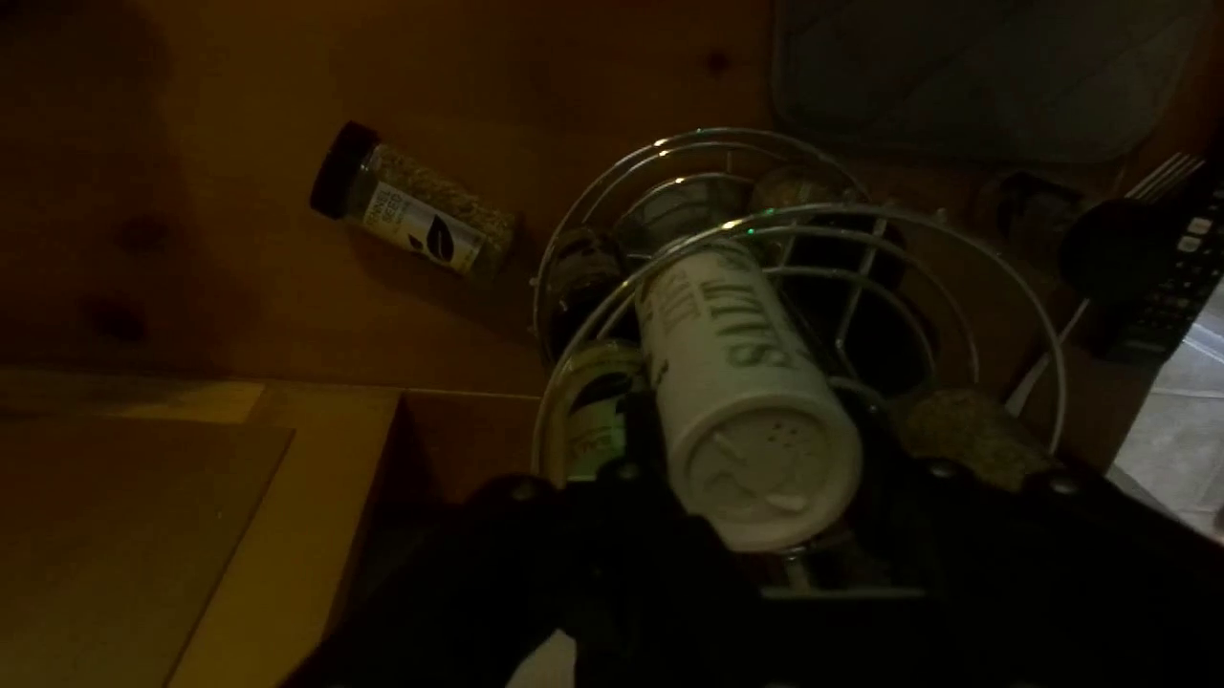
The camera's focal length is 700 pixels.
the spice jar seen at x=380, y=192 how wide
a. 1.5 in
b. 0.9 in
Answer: a.
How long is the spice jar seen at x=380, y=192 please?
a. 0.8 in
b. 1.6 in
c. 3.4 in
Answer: c.
